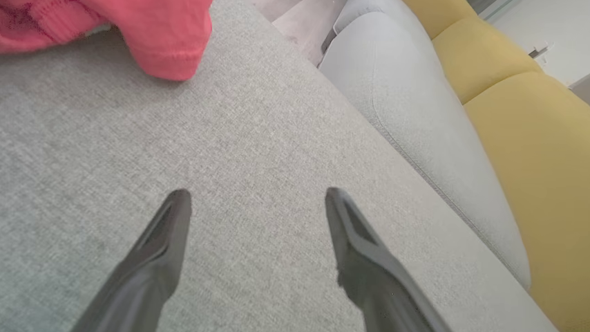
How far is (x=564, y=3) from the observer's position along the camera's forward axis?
2322 mm

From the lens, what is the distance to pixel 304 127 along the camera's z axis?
10.23 inches

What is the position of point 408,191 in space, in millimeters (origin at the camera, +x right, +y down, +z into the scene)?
(110, 25, 344)

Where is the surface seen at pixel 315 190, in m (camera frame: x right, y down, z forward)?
(0.013, 0.016, 0.223)

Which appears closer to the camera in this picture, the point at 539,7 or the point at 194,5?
the point at 194,5

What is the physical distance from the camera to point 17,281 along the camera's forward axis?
0.093 metres

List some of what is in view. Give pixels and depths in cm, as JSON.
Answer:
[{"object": "yellow sofa", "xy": [588, 185], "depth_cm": 89.2}]

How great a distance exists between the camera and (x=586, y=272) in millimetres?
747

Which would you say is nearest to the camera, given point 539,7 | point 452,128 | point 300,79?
point 300,79

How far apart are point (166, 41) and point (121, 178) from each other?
67 millimetres

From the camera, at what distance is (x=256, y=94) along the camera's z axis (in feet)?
0.787

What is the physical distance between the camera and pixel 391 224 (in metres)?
0.270

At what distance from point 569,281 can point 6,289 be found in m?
0.969

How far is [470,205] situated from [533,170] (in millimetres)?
540

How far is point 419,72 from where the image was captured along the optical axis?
0.994 metres

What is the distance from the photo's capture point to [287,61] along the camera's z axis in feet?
1.071

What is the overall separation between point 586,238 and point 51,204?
40.07 inches

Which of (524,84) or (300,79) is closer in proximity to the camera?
(300,79)
